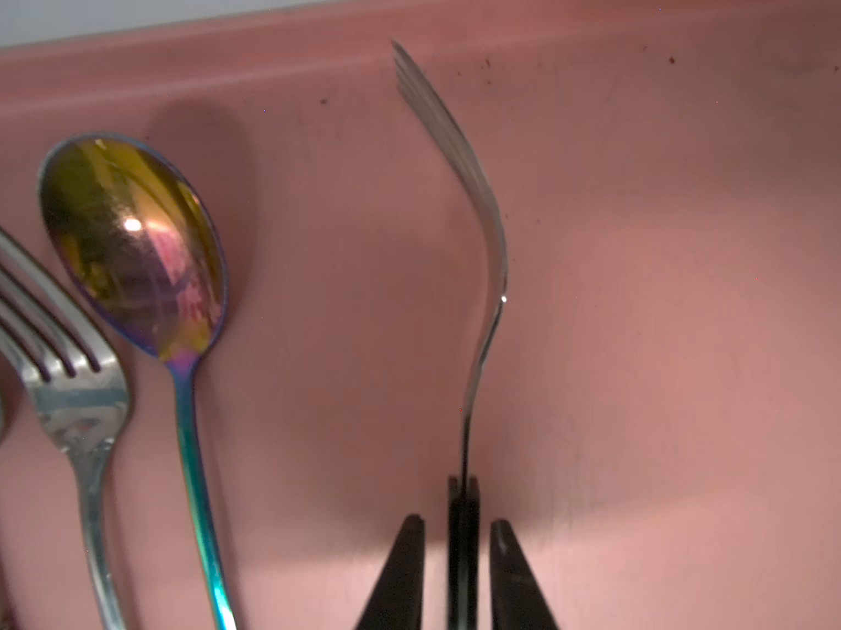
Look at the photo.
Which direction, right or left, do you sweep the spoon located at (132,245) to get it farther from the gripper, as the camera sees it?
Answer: Left
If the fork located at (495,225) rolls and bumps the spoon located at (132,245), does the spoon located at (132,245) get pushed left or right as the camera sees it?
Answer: Left
